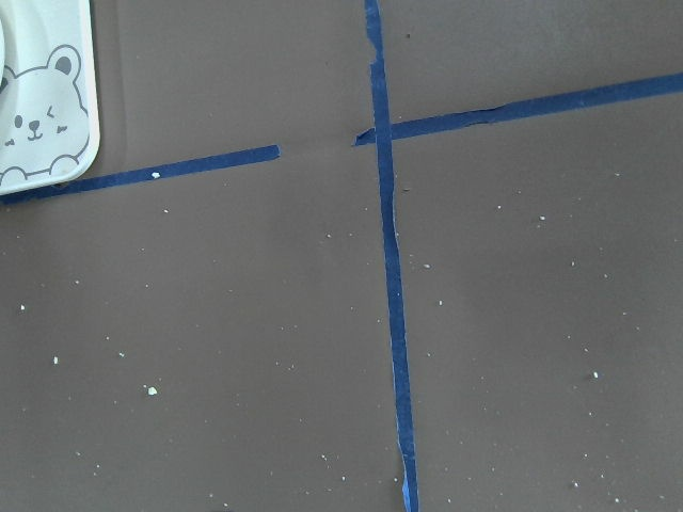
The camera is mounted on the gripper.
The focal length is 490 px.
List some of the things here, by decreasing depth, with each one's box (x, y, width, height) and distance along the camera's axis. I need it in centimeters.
- white bear tray: [0, 0, 99, 195]; 39.8 cm
- blue tape: [0, 145, 280, 60]; 33.8 cm
- blue tape: [365, 0, 54, 512]; 31.2 cm
- blue tape: [355, 74, 328, 72]; 26.8 cm

